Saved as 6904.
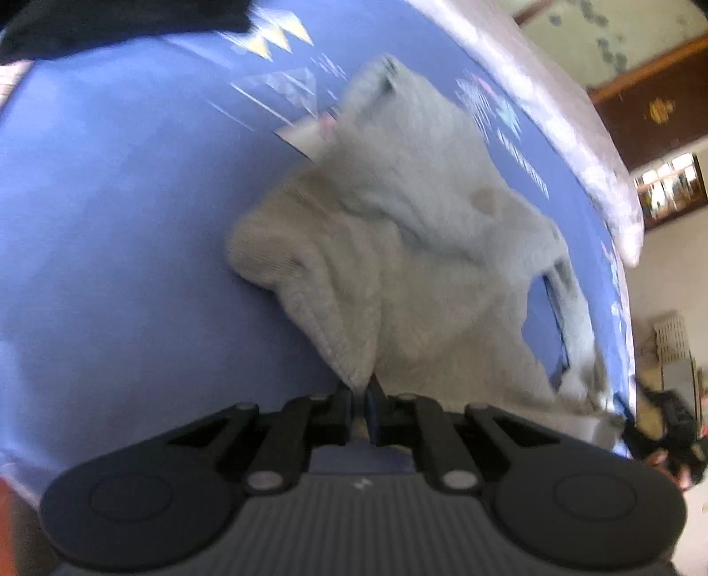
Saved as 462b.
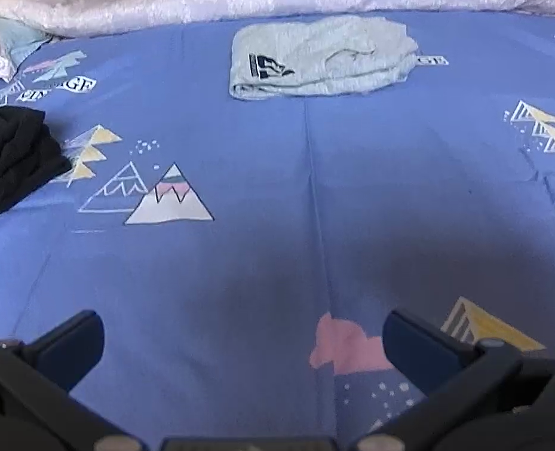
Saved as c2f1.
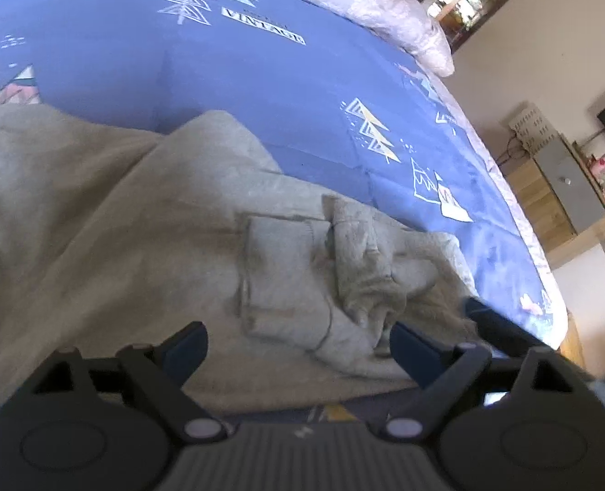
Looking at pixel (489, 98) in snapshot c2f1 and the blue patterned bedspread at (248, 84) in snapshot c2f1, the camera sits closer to the blue patterned bedspread at (248, 84) in snapshot c2f1.
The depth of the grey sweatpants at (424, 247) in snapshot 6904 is 9.3 in.
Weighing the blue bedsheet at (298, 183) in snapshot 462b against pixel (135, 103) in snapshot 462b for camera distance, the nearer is the blue bedsheet at (298, 183) in snapshot 462b.
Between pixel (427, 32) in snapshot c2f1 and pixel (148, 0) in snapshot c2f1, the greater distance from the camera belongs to pixel (427, 32) in snapshot c2f1.
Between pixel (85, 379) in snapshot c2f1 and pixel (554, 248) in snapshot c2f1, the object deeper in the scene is pixel (554, 248) in snapshot c2f1.
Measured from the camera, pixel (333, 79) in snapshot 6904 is 11.0 in away.
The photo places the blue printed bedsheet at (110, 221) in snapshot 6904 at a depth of 5.4 in.
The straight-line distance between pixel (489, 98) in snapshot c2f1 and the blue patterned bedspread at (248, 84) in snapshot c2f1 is 68.1 in.
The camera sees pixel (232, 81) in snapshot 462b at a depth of 21.9 in.
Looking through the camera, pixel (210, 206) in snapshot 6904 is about 7.0 in away.
